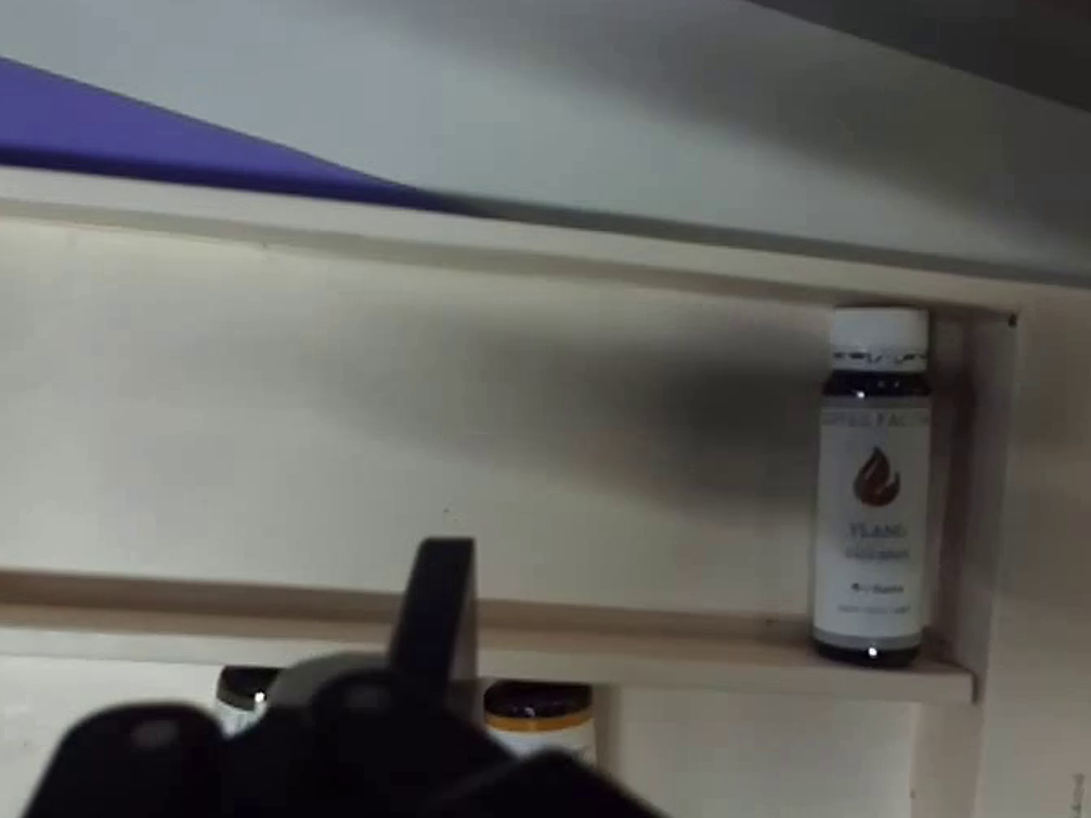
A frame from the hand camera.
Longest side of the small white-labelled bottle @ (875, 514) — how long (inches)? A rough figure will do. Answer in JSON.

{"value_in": 3}

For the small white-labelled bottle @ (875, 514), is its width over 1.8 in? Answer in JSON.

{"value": false}

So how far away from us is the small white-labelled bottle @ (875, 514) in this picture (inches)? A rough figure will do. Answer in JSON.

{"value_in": 11}

